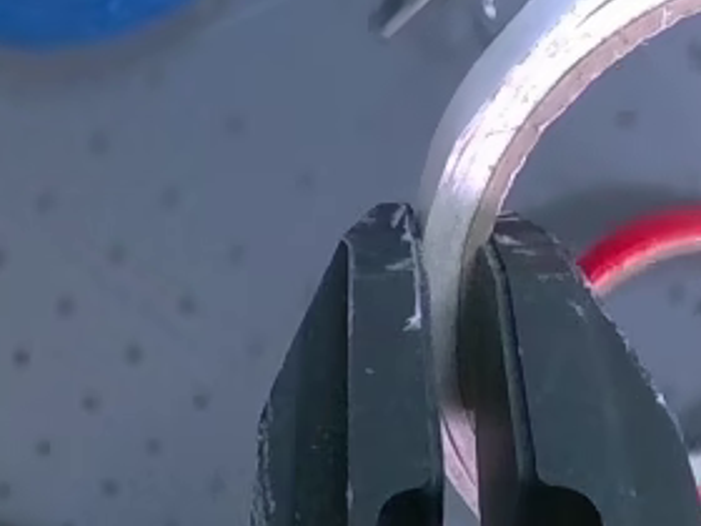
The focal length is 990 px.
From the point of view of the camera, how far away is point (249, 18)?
0.247 m

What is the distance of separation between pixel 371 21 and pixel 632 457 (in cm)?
18.0

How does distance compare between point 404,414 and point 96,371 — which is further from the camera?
point 96,371

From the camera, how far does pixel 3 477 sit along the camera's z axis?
32.5cm

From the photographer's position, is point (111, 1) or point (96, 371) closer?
point (111, 1)

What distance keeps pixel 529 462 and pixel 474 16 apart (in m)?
0.177

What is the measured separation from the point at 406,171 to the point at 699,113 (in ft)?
0.253

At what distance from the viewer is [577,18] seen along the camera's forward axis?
10.2 cm

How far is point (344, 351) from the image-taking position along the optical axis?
3.82 inches

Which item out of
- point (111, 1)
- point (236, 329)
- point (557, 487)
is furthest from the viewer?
point (236, 329)

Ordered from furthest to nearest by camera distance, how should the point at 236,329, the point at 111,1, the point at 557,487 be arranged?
the point at 236,329, the point at 111,1, the point at 557,487

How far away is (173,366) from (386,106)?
10.4 cm

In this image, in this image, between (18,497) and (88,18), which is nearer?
(88,18)

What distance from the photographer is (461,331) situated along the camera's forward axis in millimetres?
117

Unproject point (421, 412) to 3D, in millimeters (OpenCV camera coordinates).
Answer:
(6, 13, 88)

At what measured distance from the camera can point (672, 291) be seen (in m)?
0.276

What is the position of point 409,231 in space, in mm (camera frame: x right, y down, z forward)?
(7, -4, 114)

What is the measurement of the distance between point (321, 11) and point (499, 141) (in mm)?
146

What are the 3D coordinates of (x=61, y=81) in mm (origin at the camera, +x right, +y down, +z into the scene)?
(-75, -47, 257)

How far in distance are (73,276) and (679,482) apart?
231 millimetres

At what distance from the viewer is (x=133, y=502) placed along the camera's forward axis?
327 millimetres

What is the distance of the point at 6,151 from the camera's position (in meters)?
0.269

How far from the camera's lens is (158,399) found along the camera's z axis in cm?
30.7
